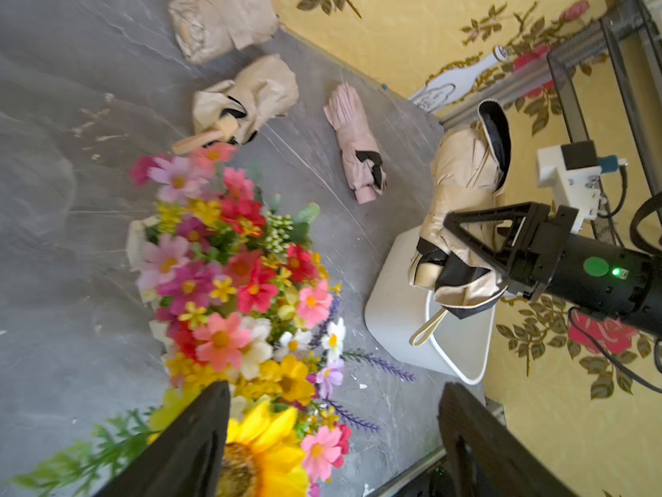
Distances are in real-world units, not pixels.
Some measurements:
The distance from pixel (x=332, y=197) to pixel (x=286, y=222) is 27.4 cm.
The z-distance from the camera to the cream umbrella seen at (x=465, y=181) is 28.9 cm.
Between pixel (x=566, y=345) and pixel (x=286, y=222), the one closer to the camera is pixel (x=286, y=222).
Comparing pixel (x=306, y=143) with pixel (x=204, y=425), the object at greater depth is pixel (x=306, y=143).
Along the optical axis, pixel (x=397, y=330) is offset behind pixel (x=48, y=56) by 13.9 cm.
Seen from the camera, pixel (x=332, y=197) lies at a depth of 48.0 cm.
